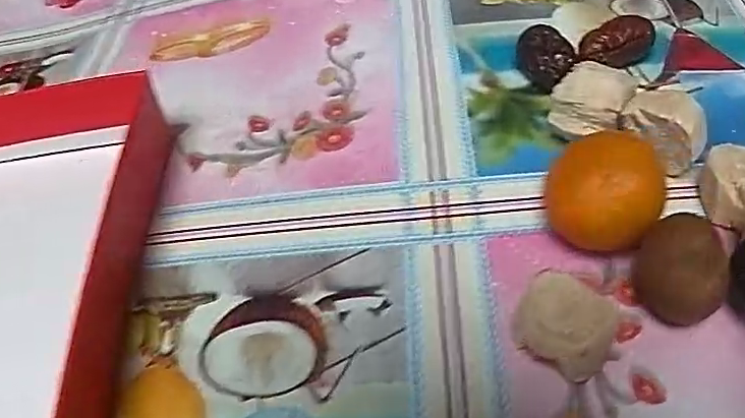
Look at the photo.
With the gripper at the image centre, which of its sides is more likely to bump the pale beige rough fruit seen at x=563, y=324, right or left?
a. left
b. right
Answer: b.
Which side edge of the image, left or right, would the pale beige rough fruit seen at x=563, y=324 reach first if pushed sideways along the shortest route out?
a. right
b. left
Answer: a.
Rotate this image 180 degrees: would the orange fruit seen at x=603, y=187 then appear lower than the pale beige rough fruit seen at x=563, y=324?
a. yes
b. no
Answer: a.
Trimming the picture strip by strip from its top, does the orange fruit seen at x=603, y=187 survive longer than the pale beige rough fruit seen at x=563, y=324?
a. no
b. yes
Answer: a.
